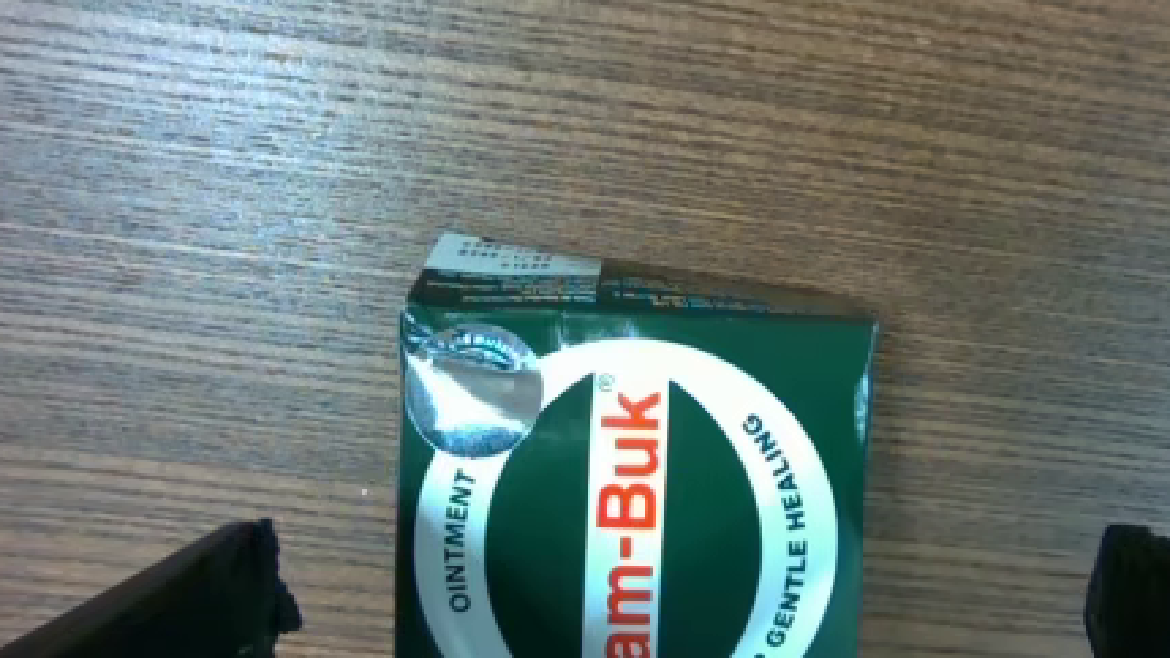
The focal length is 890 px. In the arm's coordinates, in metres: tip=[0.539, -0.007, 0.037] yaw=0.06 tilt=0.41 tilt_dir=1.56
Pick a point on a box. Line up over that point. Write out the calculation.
Box: at (638, 433)
Going straight down, the gripper lands at: (678, 508)
Offset right in the picture ≈ -0.004 m
Offset up in the picture ≈ 0.009 m
Picture right, in the arm's axes = (cos(yaw), sin(yaw)) = (cos(0.06), sin(0.06)) = (0.998, 0.060)
Picture up, in the arm's axes = (-sin(yaw), cos(yaw)) = (-0.060, 0.998)
Move = offset right × picture right + offset up × picture up = -0.004 × (0.998, 0.060) + 0.009 × (-0.060, 0.998) = (-0.005, 0.009) m
New position = tip + move = (0.539, -0.007) + (-0.005, 0.009) = (0.534, 0.002) m
Length of the move = √((-0.005)² + 0.009²) = 0.010 m
Lined up before the move (within 0.02 m)? 0.010 < 0.02, so yes
